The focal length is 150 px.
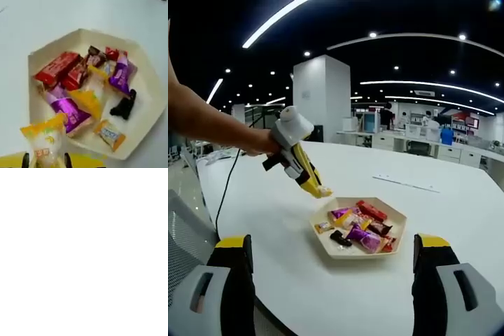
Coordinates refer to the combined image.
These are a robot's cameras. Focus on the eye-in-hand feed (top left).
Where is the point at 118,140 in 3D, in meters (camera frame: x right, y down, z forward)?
(0.047, 0.070, 0.183)

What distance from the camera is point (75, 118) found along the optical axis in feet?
0.608

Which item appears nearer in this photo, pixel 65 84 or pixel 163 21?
pixel 65 84

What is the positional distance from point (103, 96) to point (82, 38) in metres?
0.128

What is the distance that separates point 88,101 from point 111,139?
0.184 feet

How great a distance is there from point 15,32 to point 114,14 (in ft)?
0.849

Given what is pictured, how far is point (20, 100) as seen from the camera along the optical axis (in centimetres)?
21.5

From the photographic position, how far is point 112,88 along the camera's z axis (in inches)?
8.51

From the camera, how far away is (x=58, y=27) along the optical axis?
327 mm

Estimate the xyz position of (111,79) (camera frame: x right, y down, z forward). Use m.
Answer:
(0.038, -0.007, 0.214)

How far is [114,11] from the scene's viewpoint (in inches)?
15.42

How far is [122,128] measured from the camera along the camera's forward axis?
200 mm

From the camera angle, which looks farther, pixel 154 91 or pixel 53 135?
pixel 154 91

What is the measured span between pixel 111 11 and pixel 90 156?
362 mm

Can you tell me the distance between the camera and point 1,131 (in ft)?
0.601

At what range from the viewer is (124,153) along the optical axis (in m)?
0.161

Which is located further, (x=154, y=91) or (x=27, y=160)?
(x=154, y=91)
